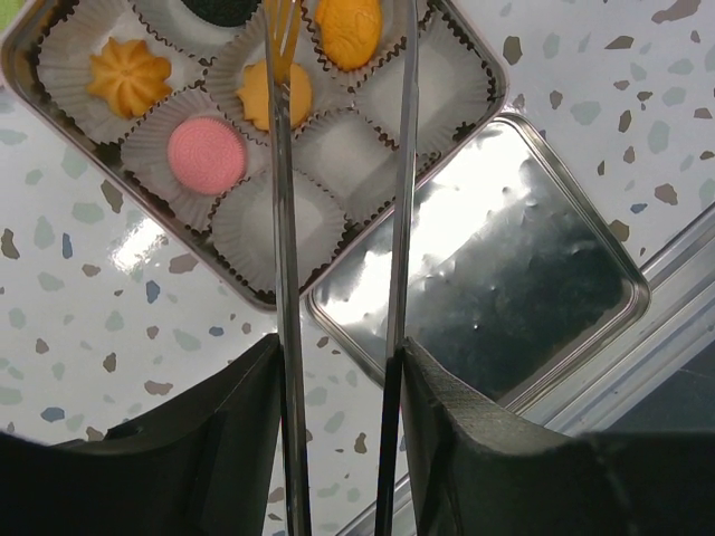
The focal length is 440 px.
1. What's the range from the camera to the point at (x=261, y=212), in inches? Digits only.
10.6
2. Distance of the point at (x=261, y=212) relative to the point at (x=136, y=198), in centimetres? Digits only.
7.0
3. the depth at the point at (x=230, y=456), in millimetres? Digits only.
82
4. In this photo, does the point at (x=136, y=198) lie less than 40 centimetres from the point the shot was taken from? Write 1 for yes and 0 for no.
1
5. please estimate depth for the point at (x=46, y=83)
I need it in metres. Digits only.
0.223
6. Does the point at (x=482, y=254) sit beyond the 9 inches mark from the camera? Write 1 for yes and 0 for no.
1
